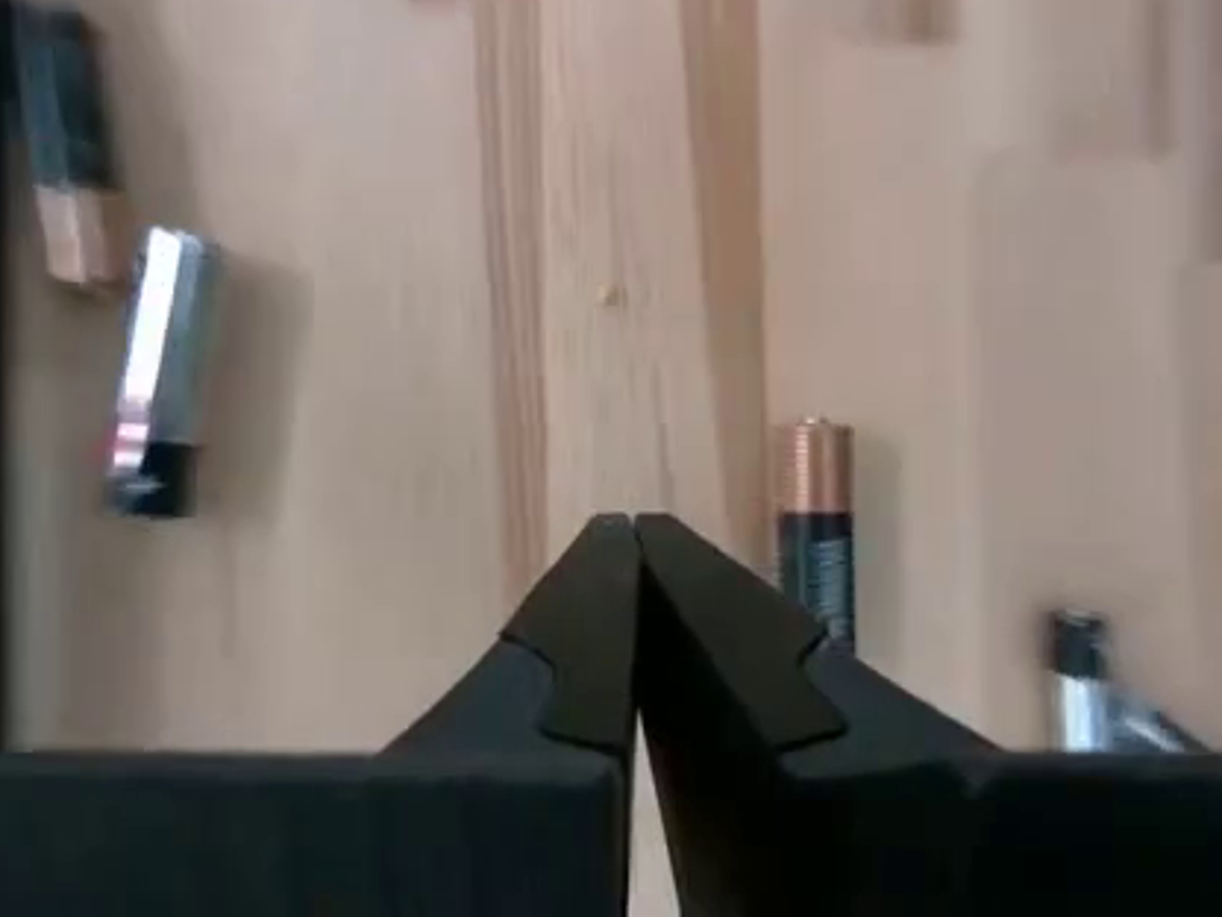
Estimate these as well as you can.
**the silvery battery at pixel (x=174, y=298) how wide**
1.3 cm

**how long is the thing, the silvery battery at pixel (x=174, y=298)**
5.0 cm

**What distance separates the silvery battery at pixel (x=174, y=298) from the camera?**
16.4 cm

